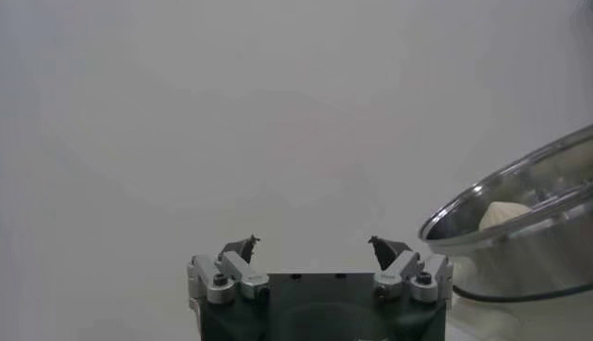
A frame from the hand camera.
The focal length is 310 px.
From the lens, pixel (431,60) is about 74 centimeters away.
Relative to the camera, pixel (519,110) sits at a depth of 74 centimeters.
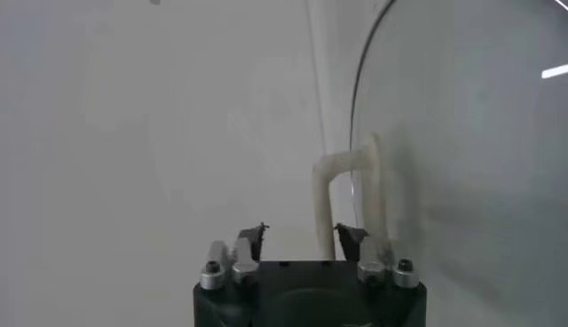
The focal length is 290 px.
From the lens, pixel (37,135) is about 46 centimeters away.
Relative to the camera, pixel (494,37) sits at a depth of 13 centimeters.
